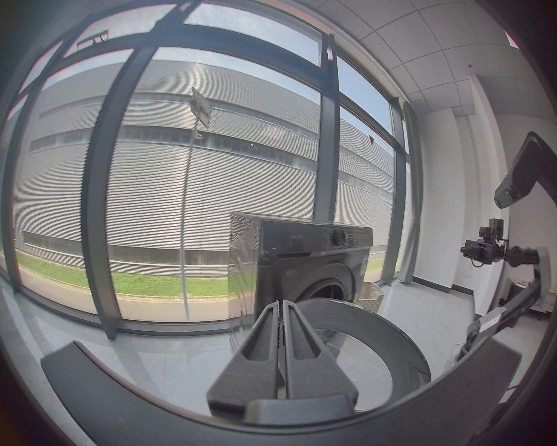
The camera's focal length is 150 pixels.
In this picture, how far from the camera is the washer? Tell me briefly. Write missing for anything that's not in the picture. 16.9 inches or so.
Point column 199, row 266 — depth? Answer in a sentence. I'd estimate 34.1 inches.
